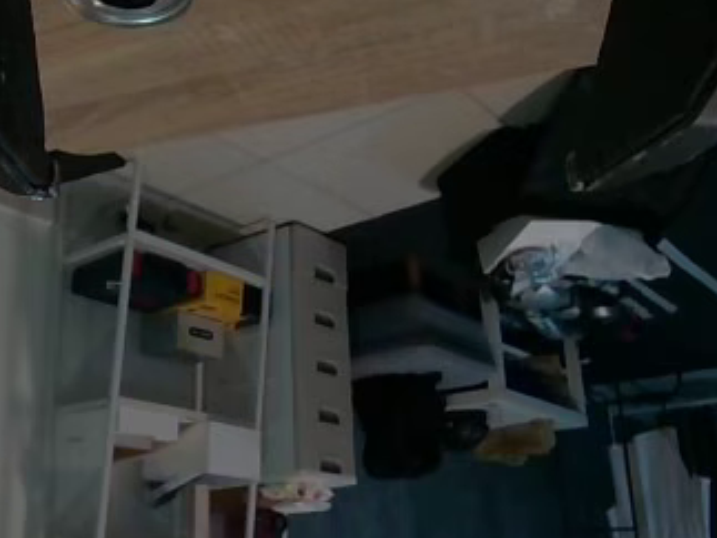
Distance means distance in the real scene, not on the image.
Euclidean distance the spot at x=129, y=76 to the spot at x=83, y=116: 0.07 metres.
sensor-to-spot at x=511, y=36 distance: 0.59 metres.
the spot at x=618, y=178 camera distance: 0.10 metres.
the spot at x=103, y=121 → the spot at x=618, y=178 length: 0.58 metres.
